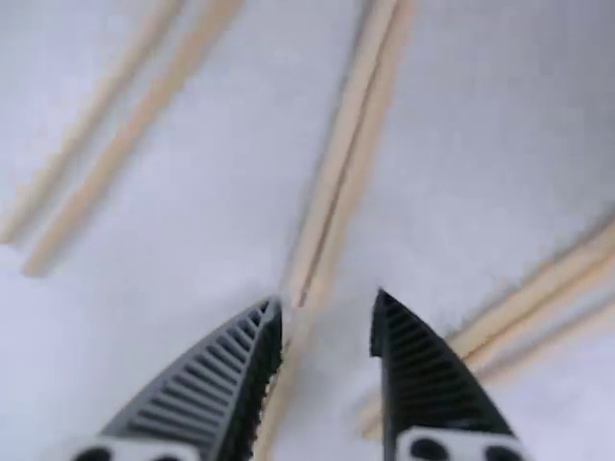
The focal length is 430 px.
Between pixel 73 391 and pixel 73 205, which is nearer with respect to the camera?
pixel 73 205

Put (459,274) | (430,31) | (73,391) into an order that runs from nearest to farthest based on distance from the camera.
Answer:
(430,31), (459,274), (73,391)

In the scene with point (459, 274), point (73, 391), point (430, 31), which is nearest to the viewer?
point (430, 31)

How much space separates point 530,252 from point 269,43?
96 millimetres

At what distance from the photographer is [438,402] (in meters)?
0.087

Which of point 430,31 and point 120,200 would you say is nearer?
point 430,31

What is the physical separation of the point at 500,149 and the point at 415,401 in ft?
0.240

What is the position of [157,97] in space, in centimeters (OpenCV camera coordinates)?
(-4.4, -3.9, 12.5)

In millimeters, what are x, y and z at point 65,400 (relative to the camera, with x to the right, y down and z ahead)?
(-95, 66, 171)

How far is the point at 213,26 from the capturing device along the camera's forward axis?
117mm

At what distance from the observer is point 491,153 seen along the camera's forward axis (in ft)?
0.399

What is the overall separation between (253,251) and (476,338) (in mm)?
78

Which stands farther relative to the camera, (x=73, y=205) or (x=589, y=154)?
(x=73, y=205)

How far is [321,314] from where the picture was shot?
144mm

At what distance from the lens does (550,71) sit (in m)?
0.113

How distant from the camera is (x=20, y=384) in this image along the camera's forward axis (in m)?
0.171

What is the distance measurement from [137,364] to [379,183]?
110 mm

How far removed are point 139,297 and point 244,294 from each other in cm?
3.7

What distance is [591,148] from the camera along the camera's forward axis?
11.9 centimetres

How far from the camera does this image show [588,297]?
133 mm

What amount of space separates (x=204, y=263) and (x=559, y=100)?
0.114 m

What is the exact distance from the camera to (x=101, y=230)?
0.143 meters

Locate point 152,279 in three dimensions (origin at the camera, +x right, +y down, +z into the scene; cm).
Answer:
(-5.3, 1.6, 14.7)
